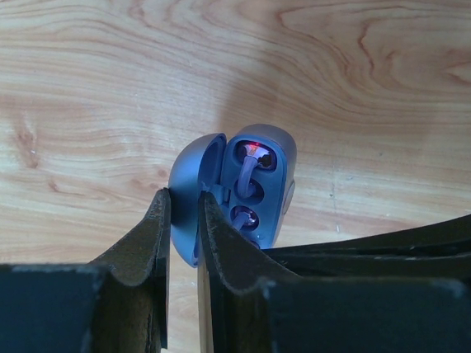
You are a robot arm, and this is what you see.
Distance from the claw tips to the grey-blue oval plastic charging case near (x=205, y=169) is estimated at 19 mm.
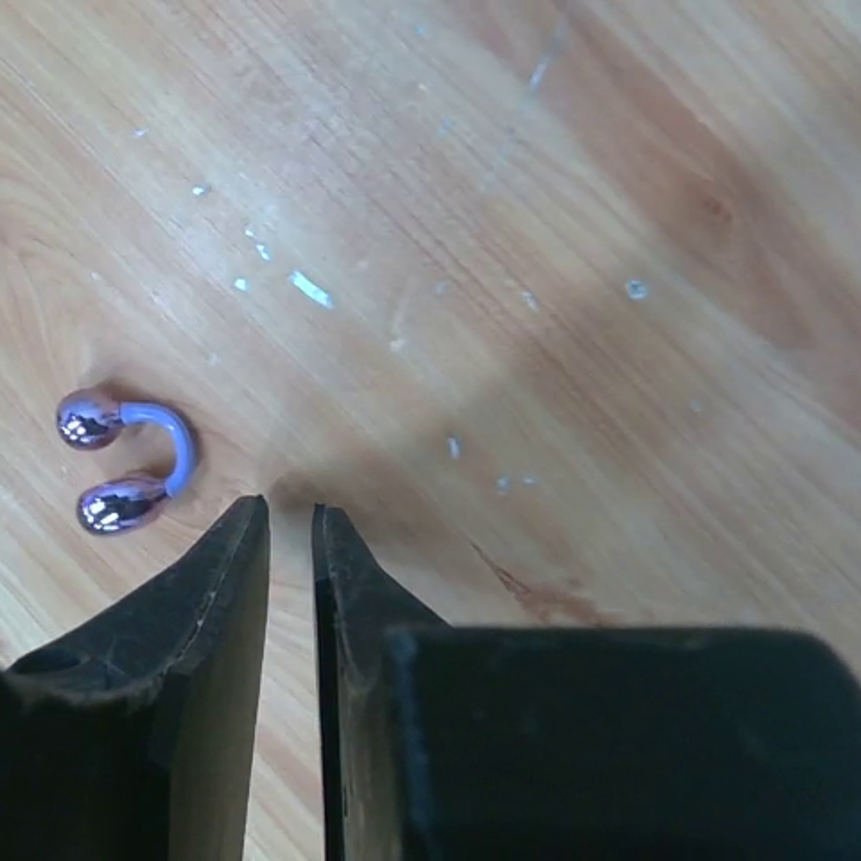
Distance from the claw tips to the earbud is estimated at 34 mm.
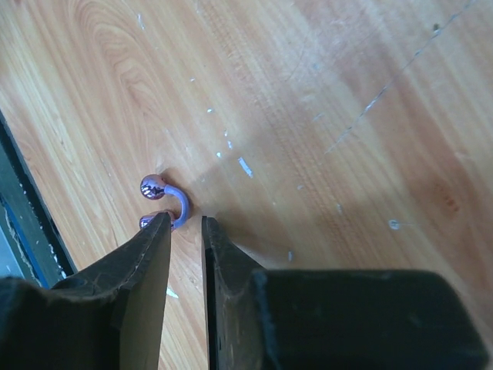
Distance from the claw tips to the earbud near (x=155, y=188) is estimated at 26 mm.
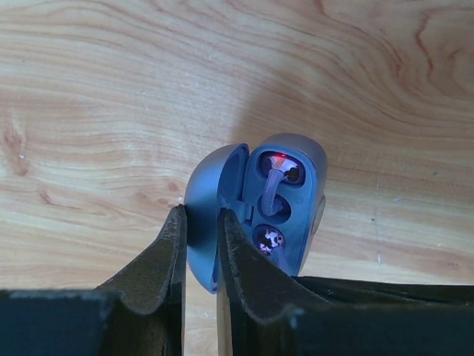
Distance from the claw tips to the grey-blue oval plastic charging case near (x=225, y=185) is estimated at 19 mm.
